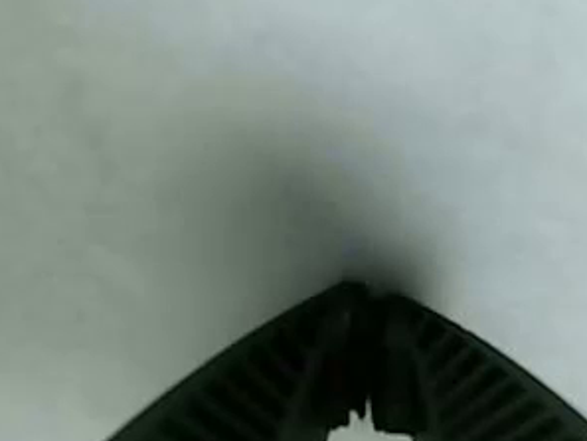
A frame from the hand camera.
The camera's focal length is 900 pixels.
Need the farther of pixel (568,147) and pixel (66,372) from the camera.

pixel (66,372)

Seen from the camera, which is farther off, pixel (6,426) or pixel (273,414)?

pixel (6,426)

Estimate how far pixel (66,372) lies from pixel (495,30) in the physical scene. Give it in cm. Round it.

10

